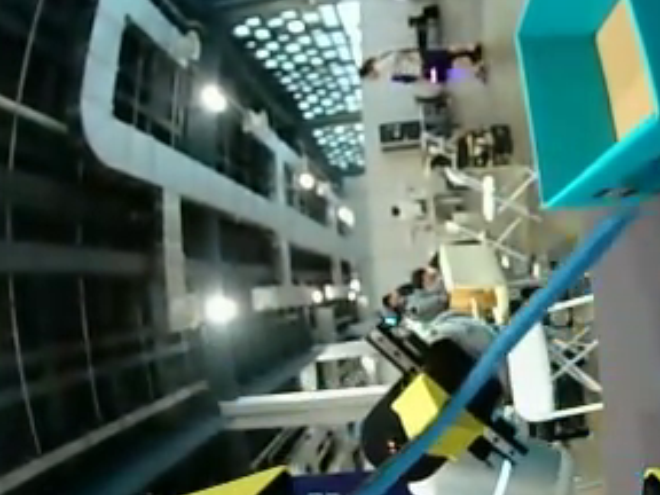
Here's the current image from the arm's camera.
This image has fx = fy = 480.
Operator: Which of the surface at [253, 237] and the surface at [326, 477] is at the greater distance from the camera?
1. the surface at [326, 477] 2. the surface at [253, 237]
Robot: 2
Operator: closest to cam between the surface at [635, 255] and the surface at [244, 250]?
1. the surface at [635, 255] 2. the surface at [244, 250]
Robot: 1
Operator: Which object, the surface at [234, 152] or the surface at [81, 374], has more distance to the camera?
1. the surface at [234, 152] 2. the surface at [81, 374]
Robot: 1
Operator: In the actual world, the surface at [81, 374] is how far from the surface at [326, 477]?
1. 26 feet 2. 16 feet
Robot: 2
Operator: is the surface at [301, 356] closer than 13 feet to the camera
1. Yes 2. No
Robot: 2
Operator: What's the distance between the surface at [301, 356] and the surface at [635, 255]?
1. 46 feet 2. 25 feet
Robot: 2
